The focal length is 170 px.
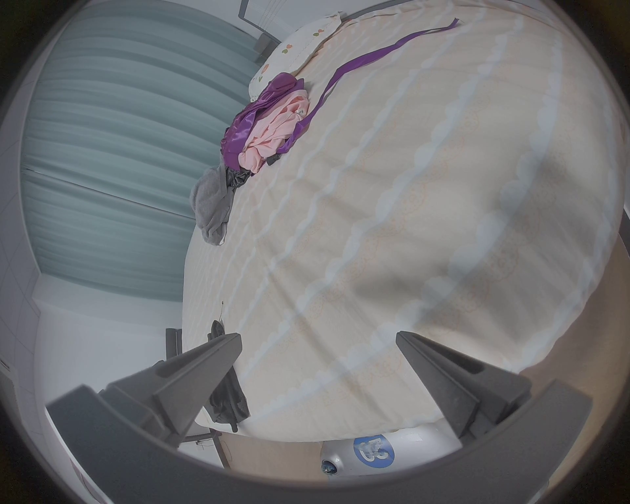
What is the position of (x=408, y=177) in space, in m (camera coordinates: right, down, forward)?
(0.077, -0.061, 0.123)

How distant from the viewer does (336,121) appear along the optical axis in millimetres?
205

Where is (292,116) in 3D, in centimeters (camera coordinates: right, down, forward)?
(-4.0, -24.6, 25.8)

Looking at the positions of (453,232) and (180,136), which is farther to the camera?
(180,136)

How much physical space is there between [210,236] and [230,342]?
0.448m

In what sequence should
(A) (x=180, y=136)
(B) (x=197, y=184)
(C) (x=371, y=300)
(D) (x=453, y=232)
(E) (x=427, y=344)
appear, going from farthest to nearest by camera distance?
(A) (x=180, y=136) > (B) (x=197, y=184) > (C) (x=371, y=300) > (D) (x=453, y=232) > (E) (x=427, y=344)

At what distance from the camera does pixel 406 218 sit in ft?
0.392

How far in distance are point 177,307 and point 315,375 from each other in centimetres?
305.7

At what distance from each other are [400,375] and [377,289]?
67mm

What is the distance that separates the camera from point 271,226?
0.866 feet

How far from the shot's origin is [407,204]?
12.1 centimetres

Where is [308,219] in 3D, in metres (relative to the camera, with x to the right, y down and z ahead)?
(-0.008, -0.040, 0.203)

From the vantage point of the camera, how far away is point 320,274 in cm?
17.2

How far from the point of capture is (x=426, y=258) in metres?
0.104

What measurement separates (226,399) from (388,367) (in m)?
0.363

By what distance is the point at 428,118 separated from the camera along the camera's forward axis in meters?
0.112

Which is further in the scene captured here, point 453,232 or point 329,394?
point 329,394

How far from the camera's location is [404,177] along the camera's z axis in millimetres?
126

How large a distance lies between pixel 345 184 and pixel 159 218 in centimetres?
200.2

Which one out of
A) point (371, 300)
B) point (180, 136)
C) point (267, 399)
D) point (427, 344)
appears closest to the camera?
point (427, 344)

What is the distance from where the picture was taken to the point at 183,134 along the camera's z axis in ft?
3.233

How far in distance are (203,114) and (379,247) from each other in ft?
5.433

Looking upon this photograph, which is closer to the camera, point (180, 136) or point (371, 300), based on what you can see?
point (371, 300)
